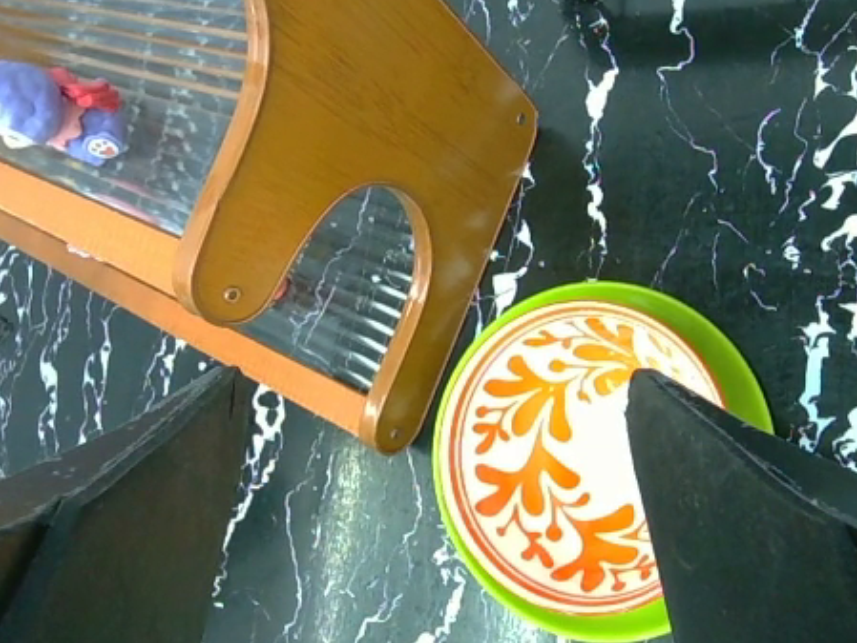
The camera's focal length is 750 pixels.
Seen from the wrist camera, the orange-patterned bowl at column 535, row 468 is offset from the fingertips by 4.2 cm to the right.
Looking down the gripper's axis, the fingertips are behind the orange-patterned bowl at column 535, row 468 by 6.6 cm.
The left/right gap between the gripper fingers and the green plate at column 743, row 392 measures 12.0 cm to the right.
For the fingertips to be even with the green plate at column 743, row 392, the arm must advance 7.4 cm.
